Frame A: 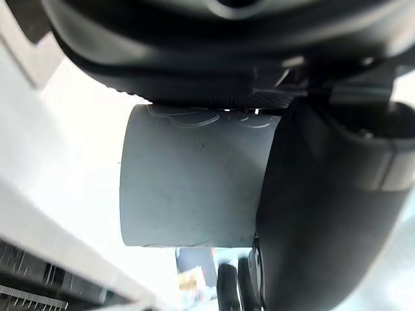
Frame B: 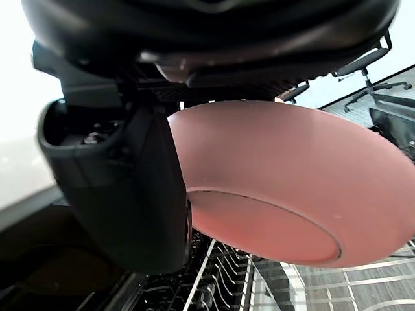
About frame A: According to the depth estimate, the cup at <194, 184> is 82 mm from the camera.
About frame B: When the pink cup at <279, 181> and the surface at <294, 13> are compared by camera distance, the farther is the pink cup at <279, 181>.
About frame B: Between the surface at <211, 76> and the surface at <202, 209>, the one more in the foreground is the surface at <211, 76>.
